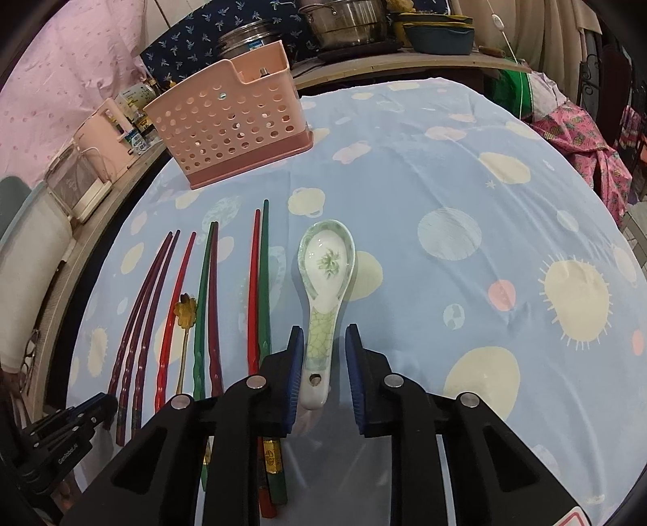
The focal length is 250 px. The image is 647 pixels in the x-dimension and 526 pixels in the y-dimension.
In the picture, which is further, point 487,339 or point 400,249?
point 400,249

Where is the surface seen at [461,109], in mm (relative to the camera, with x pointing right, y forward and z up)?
(192, 261, 230)

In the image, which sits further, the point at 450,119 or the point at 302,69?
the point at 302,69

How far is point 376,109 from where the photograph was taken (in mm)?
305

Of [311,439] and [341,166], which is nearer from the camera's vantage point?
[311,439]

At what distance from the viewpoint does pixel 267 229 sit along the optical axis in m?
0.206

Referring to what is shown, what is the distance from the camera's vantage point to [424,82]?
363mm

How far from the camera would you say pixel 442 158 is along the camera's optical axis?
7.83 inches

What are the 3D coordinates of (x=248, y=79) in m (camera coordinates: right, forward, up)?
(-0.098, 0.240, 0.246)

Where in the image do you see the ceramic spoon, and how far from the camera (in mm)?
[324, 291], 148 mm

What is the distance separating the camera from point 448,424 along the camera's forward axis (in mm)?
61

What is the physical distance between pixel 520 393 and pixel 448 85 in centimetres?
50.6

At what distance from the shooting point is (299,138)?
0.883 ft

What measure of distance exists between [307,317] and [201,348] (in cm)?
8.2

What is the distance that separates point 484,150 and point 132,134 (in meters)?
0.980

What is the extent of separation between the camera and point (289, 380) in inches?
3.20

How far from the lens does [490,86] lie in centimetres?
52.4

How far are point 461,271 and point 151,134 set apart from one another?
1061 mm
